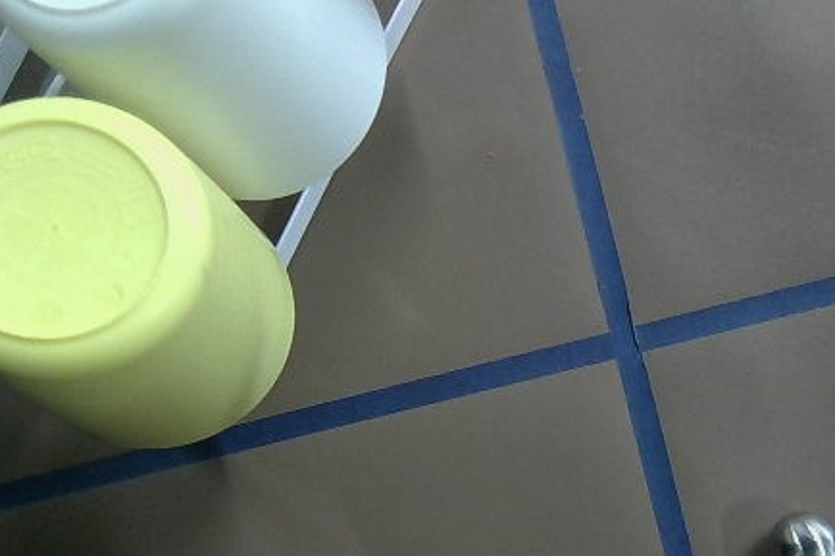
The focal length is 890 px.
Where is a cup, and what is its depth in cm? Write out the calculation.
Position in the image: (95, 268)
Edge pixels: (19, 389), (182, 153)
Apparent size = sqrt((182 - 19)^2 + (389 - 153)^2) = 287 px
True size ≈ 5.7 cm
Distance = focal length * true size / apparent size = 890 * 5.7 / 287 = 17.7 cm
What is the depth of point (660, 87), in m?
0.325
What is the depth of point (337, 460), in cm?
32.6
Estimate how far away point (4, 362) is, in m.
0.170
